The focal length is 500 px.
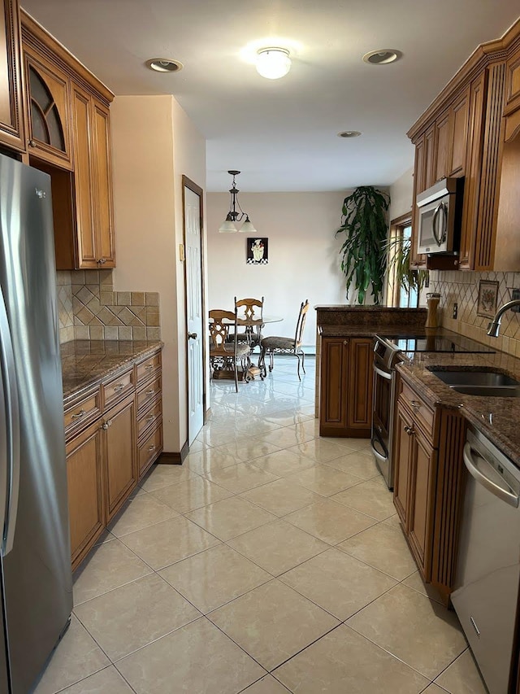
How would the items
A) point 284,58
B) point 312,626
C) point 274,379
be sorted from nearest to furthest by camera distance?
1. point 312,626
2. point 284,58
3. point 274,379

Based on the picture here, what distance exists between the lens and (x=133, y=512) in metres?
2.88

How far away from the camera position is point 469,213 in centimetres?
277

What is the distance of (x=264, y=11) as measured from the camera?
7.00 ft

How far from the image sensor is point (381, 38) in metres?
2.38

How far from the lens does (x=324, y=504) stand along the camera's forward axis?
2982 millimetres

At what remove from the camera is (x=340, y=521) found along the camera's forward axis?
278 centimetres

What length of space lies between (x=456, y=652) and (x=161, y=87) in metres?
3.27

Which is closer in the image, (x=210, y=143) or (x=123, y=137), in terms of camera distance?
(x=123, y=137)

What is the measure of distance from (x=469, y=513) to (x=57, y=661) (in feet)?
5.19

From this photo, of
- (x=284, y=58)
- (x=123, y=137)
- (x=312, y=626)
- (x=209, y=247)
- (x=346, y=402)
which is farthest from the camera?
(x=209, y=247)

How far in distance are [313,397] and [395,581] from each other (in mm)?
3361

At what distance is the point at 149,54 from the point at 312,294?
18.1ft

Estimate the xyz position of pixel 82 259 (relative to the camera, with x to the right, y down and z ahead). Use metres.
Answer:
(-1.04, -0.51, 2.91)

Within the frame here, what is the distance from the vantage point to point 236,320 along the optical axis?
557 cm

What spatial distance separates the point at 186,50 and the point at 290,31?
21.6 inches

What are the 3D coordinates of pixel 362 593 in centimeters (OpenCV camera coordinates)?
(45, 107, 216)

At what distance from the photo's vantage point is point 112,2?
2.06 metres

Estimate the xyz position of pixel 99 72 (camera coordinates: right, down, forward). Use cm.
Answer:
(-91, -156, 283)

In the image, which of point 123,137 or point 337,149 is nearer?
point 123,137

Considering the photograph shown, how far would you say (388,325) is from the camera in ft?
14.4

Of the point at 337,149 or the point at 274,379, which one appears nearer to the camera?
the point at 337,149

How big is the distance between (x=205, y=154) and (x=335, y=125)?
1.40 m
